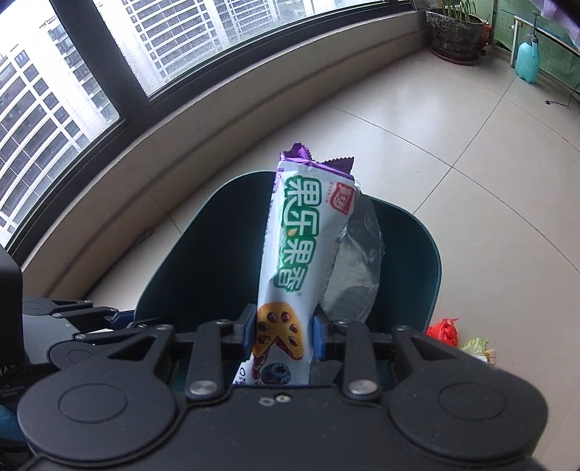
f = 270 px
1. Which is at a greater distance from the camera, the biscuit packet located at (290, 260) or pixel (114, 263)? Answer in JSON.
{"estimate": "pixel (114, 263)"}
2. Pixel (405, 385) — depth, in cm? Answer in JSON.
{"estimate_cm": 5.4}
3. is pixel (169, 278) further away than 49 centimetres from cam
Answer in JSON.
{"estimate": false}
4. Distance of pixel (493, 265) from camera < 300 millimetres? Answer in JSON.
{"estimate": false}
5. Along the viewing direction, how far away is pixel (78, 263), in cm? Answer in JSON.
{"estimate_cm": 54.8}
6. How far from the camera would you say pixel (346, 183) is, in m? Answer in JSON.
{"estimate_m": 0.114}
